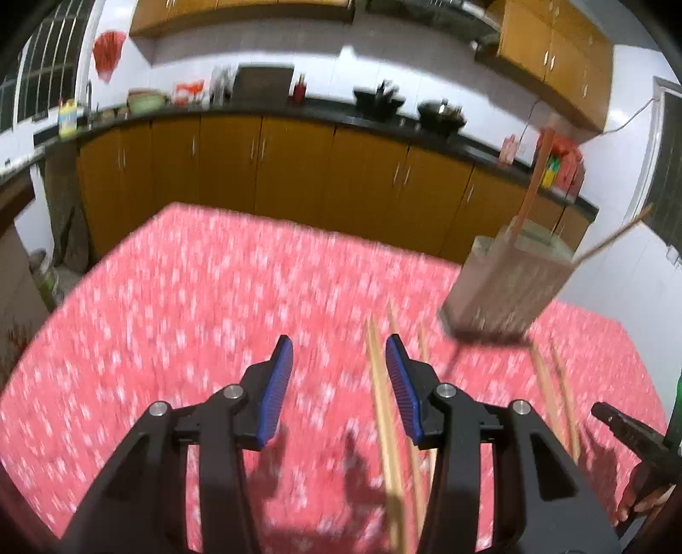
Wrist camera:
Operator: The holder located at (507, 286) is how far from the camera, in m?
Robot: 0.233
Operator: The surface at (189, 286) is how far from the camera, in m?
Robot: 0.266
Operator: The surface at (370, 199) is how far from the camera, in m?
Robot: 1.364
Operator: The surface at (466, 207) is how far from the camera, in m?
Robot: 1.338
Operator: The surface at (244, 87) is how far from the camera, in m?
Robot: 1.377
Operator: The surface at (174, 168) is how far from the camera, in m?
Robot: 1.256
